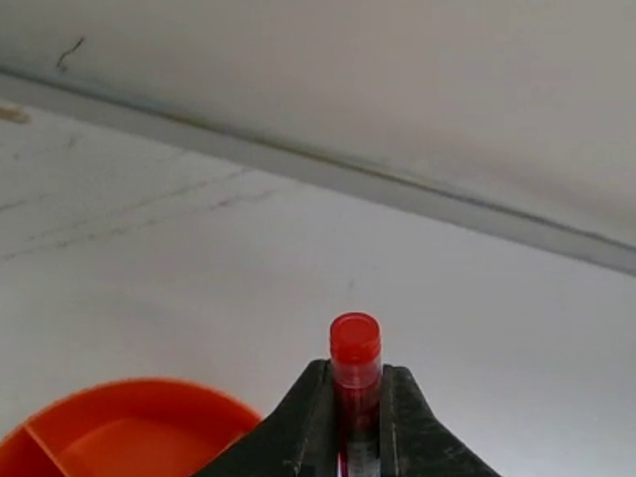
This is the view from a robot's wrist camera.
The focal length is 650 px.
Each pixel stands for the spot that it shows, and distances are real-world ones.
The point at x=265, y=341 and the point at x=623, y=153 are 0.249 m apart.
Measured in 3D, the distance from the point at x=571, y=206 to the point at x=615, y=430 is 0.160 m.
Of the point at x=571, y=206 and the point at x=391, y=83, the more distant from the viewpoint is the point at x=571, y=206.
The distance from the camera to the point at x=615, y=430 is 0.393 m.
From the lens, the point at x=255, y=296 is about 0.403 m away.
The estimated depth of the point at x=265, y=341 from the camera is 0.392 m.
